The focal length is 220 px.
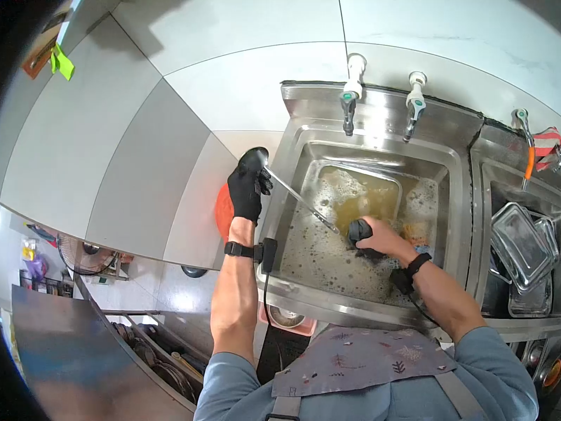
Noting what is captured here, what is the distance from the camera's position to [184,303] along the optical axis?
1.779 meters

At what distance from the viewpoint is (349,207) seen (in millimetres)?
640

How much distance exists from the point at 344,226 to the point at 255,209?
30.5 cm

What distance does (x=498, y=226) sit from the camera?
1.385 feet

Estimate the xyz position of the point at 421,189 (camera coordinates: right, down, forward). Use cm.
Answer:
(44.4, -7.2, 57.7)

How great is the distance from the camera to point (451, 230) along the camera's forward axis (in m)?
0.416

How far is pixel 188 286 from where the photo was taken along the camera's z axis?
73.67 inches

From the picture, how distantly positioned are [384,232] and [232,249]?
1.186ft

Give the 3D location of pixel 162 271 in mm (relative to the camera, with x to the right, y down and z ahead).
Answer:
(-1284, 628, 2008)

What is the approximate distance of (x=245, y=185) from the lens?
1.461 feet

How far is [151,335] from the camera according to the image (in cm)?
138.1

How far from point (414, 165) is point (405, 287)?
406 millimetres

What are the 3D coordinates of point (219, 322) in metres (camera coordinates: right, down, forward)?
(-0.113, 0.194, 0.333)

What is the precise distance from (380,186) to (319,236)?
0.254 m

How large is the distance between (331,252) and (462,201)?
413 mm

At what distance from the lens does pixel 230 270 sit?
384mm

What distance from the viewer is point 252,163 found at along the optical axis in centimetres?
44.1
